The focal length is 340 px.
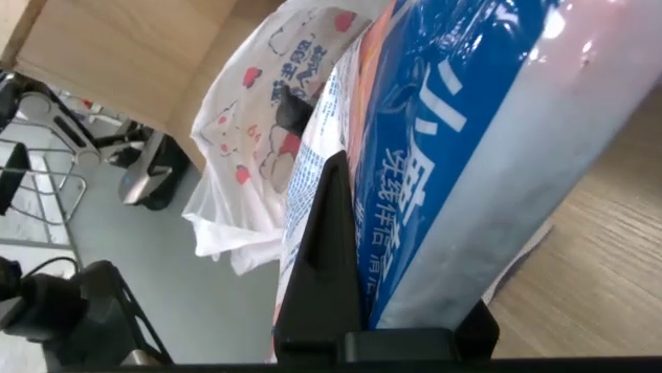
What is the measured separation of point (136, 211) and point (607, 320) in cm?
223.9

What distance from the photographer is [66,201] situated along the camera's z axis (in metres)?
2.606

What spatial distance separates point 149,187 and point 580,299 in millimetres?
1852

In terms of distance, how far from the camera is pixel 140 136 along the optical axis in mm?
1810

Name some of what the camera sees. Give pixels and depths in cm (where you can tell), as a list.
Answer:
- shopping bag [257, 113]: 42.6 cm
- packet [487, 176]

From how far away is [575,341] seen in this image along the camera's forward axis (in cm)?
23.7

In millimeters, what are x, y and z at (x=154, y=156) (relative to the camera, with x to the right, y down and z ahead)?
(-884, -150, 1710)

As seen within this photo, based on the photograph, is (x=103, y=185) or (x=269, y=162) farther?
(x=103, y=185)

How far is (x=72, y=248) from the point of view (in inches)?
92.10

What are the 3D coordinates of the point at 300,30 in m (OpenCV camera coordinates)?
(-0.032, -0.161, 0.354)

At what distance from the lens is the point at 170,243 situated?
1.750 m

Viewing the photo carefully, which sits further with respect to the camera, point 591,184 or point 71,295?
point 71,295

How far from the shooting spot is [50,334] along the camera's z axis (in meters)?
0.493

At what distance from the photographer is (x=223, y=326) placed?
1394 mm

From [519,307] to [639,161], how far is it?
0.135 m

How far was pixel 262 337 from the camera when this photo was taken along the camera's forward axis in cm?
128.0

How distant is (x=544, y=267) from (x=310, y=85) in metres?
0.331

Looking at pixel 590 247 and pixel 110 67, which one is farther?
pixel 110 67
